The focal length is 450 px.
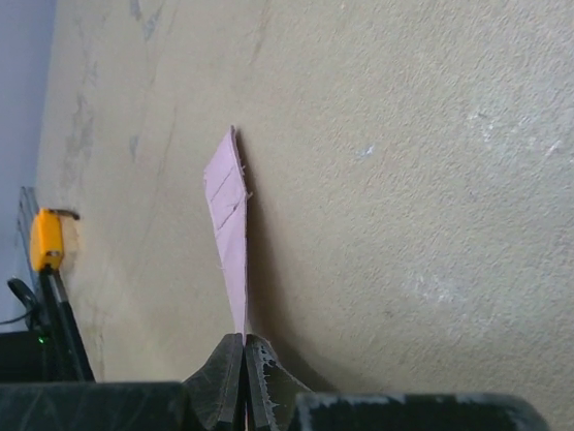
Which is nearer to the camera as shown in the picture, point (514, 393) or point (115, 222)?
point (514, 393)

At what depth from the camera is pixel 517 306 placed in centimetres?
9.3

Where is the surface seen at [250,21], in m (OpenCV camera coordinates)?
(-0.015, -0.075, 0.175)

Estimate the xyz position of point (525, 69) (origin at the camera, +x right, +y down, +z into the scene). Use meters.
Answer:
(0.048, -0.029, 0.095)

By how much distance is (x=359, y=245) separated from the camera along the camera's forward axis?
12.7cm

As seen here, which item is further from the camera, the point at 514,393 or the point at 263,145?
the point at 263,145

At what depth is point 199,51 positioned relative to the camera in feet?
0.684

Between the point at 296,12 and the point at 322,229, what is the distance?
7.4 cm

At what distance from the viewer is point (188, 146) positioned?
0.214 meters

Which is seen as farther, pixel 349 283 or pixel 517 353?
pixel 349 283

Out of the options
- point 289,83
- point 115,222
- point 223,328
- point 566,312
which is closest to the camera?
point 566,312

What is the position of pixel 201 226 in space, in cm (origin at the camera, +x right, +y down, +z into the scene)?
(-3.9, 0.5, 19.9)

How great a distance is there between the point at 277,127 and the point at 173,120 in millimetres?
90

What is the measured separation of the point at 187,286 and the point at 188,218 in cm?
3.2

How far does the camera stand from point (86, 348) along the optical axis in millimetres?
346

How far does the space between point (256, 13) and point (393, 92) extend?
0.080m

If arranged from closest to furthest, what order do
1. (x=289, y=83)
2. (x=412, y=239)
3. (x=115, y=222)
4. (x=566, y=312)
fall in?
(x=566, y=312) → (x=412, y=239) → (x=289, y=83) → (x=115, y=222)

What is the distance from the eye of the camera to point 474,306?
10.0 centimetres

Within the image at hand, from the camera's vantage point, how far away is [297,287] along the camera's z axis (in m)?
0.146

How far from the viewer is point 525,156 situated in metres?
0.094

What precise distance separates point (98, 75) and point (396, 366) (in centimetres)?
32.5

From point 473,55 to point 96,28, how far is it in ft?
1.124

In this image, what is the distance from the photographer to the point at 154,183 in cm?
24.5
